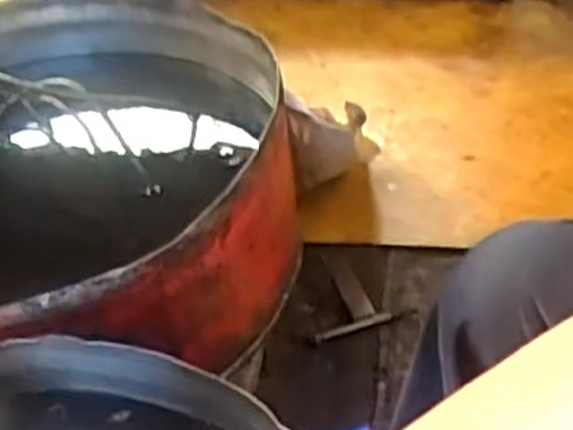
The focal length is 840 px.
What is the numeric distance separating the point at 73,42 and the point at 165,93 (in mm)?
140

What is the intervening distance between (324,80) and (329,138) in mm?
484

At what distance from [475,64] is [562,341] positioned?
118.1cm

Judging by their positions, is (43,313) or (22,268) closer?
(43,313)

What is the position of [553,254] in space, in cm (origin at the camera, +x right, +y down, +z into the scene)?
(15.3, 2.2, 48.2)

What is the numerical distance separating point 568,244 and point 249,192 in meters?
0.350

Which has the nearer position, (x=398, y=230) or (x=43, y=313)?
(x=43, y=313)

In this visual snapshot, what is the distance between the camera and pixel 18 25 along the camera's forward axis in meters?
1.089

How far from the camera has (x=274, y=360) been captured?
105.1 cm

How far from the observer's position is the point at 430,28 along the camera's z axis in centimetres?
159.4

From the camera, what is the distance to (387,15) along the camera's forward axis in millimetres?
1669

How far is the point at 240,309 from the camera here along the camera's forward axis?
814 millimetres

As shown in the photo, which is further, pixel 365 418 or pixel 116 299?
pixel 365 418

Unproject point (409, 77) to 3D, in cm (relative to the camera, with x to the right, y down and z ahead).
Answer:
(21.6, -24.1, 146.2)

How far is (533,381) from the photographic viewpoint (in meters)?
0.367

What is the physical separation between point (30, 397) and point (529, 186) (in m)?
0.818

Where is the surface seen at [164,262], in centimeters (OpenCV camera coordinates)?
(-10.1, 3.9, 69.5)

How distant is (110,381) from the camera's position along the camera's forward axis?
65.0 centimetres

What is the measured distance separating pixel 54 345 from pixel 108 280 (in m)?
0.067

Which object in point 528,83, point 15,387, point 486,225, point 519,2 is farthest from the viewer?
point 519,2

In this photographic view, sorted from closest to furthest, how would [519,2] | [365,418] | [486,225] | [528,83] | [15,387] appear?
[15,387], [365,418], [486,225], [528,83], [519,2]

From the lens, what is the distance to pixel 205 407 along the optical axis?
62.0 centimetres

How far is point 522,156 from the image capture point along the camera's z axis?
4.182 feet
